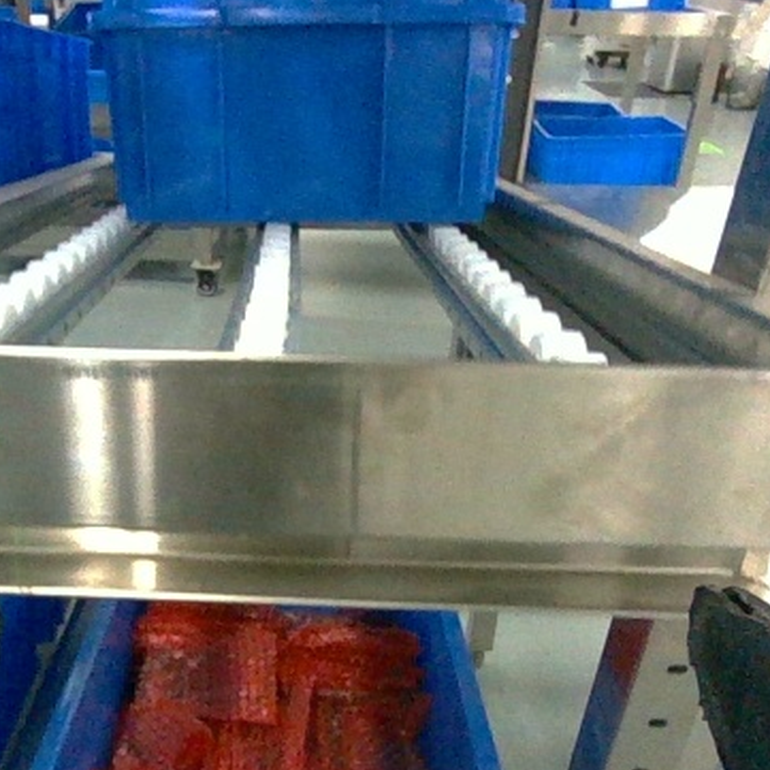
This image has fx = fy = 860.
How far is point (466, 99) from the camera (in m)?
0.693
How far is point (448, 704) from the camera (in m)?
0.759
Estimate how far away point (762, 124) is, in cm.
38.9
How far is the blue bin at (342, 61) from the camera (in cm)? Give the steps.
Real size ≈ 32.1 cm
Endpoints: (107, 61), (506, 61)
Size in the image = 506 − 107 = 399 px
Distance = focal length × real size / size in the image = 860 × 32.1 / 399 = 69.2 cm
